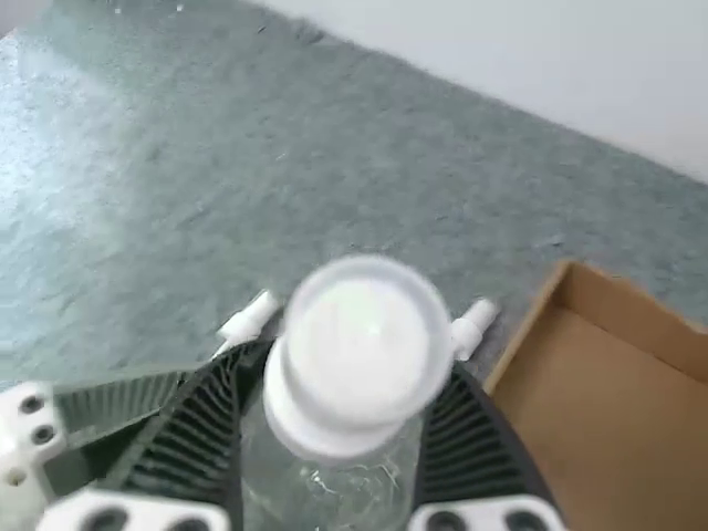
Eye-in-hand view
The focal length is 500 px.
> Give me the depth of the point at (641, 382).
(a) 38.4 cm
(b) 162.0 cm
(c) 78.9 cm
a
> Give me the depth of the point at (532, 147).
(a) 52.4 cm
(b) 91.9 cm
a
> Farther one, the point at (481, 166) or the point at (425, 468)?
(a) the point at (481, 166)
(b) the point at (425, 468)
a
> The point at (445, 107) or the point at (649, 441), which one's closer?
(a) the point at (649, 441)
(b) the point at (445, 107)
a
